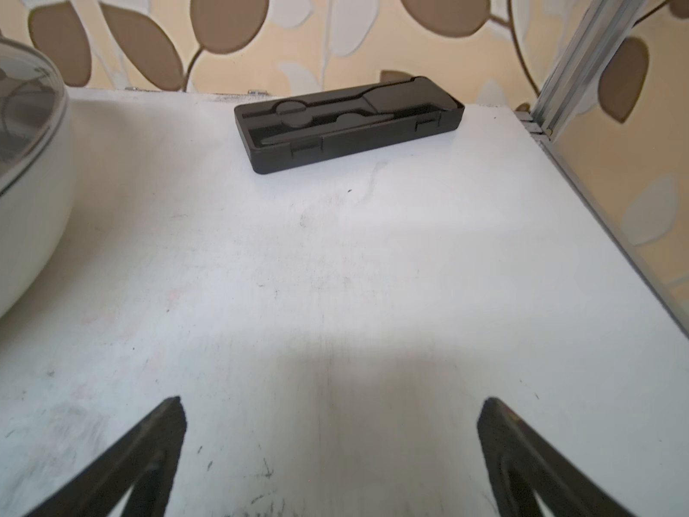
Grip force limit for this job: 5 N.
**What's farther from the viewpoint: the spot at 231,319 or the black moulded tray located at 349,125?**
black moulded tray located at 349,125

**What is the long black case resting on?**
It is resting on the white surface, near the patterned wall.

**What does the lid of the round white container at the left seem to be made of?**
It seems to be clear glass or plastic with a rim around it.

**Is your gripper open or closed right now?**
It is open, with a wide gap between the two fingers.

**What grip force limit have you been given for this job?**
5 N

